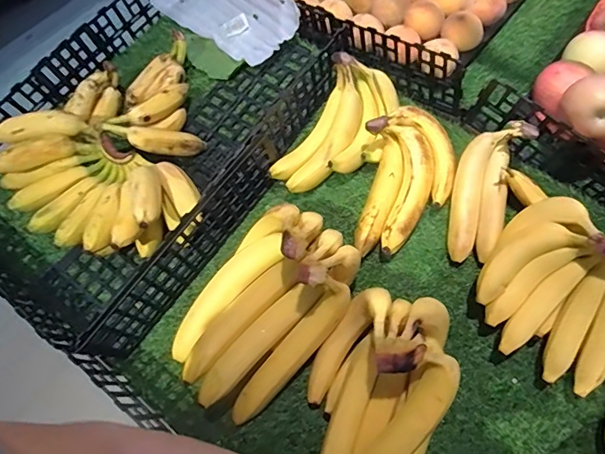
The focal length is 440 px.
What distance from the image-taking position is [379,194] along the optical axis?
63.0 centimetres

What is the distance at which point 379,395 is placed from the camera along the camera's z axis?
0.524 metres

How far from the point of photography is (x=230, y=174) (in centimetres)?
59.9

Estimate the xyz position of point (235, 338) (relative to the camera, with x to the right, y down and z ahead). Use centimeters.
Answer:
(-8.2, 13.8, 55.1)

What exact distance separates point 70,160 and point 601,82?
2.412ft

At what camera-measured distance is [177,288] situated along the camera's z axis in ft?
2.110

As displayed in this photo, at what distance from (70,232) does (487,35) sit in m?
0.703

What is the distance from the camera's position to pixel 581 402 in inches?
20.65

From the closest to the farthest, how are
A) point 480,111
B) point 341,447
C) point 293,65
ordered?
point 341,447, point 480,111, point 293,65

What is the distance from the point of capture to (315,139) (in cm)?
67.6

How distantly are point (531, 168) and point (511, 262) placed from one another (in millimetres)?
190

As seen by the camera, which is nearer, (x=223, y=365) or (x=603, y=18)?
(x=223, y=365)

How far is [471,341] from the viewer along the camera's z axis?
22.66 inches

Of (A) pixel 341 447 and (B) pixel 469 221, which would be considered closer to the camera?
(A) pixel 341 447

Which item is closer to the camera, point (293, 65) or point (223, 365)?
point (223, 365)

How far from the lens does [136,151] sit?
26.41 inches

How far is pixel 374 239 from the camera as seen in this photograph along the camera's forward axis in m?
0.612

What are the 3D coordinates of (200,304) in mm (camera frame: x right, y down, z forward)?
(-132, 101, 584)

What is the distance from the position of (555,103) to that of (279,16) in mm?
471

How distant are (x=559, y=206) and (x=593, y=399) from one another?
24.5 cm

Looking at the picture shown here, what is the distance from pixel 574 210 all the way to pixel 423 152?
0.695 feet

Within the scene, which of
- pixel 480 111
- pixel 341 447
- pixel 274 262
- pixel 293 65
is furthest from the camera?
pixel 293 65

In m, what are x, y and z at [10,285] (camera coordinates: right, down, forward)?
(-0.403, 0.081, 0.637)
